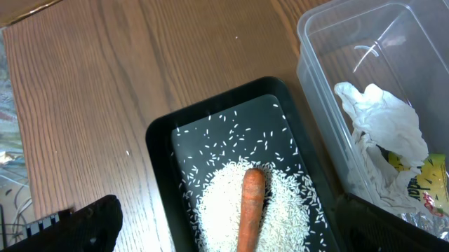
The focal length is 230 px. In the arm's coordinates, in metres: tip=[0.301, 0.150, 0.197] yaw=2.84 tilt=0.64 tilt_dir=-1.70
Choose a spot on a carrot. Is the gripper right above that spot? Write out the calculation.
Carrot: pixel (253, 187)
Spot straight below the gripper: (244, 180)
Offset right in the picture ≈ 0.011 m
Offset up in the picture ≈ -0.008 m
Picture right, in the arm's axes = (cos(yaw), sin(yaw)) = (cos(2.84), sin(2.84)) = (-0.955, 0.297)
Picture up, in the arm's axes = (-sin(yaw), cos(yaw)) = (-0.297, -0.955)
Move = offset right * picture right + offset up * picture up = 0.011 * (-0.955, 0.297) + (-0.008) * (-0.297, -0.955) = (-0.008, 0.011) m
Goal = tip + move = (0.301, 0.150) + (-0.008, 0.011) = (0.293, 0.161) m
Length of the move = sqrt((-0.008)^2 + 0.011^2) = 0.014 m
Lined up (within 0.02 m)? 0.014 < 0.02, so yes
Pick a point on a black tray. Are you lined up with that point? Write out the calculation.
Black tray: pixel (173, 144)
Spot straight below the gripper: (244, 180)
Offset right in the picture ≈ -0.099 m
Offset up in the picture ≈ 0.047 m
Picture right, in the arm's axes = (cos(yaw), sin(yaw)) = (cos(2.84), sin(2.84)) = (-0.955, 0.297)
Picture up, in the arm's axes = (-sin(yaw), cos(yaw)) = (-0.297, -0.955)
Move = offset right * picture right + offset up * picture up = -0.099 * (-0.955, 0.297) + 0.047 * (-0.297, -0.955) = (0.081, -0.074) m
Goal = tip + move = (0.301, 0.150) + (0.081, -0.074) = (0.382, 0.076) m
Length of the move = sqrt(0.081^2 + (-0.074)^2) = 0.110 m
Lined up (within 0.02 m)? 0.110 >= 0.02, so no
